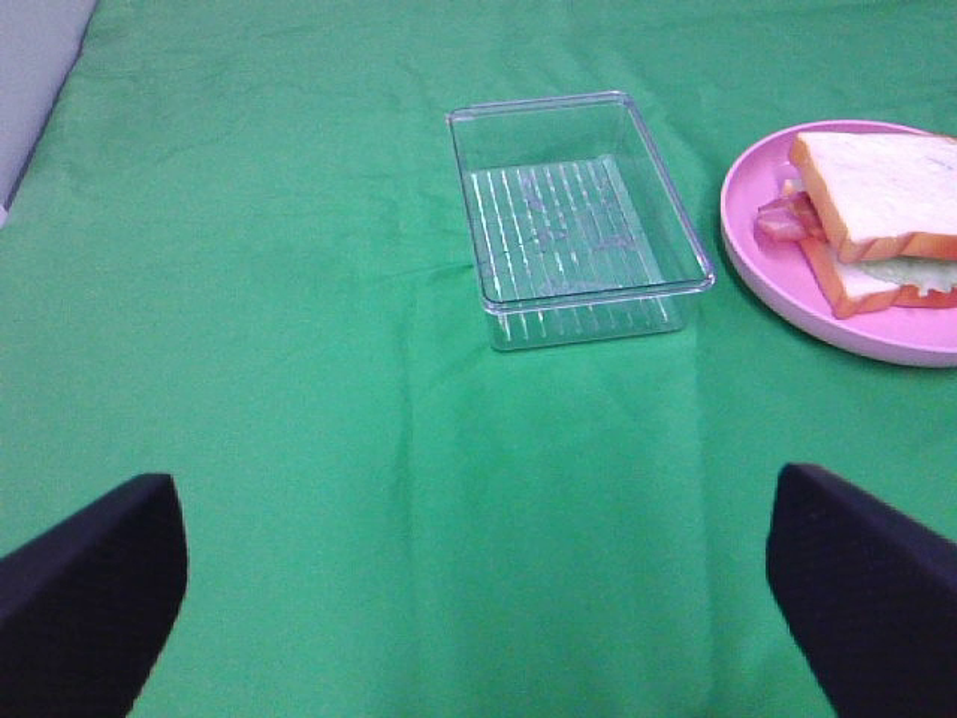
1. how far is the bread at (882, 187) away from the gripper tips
43.2 cm
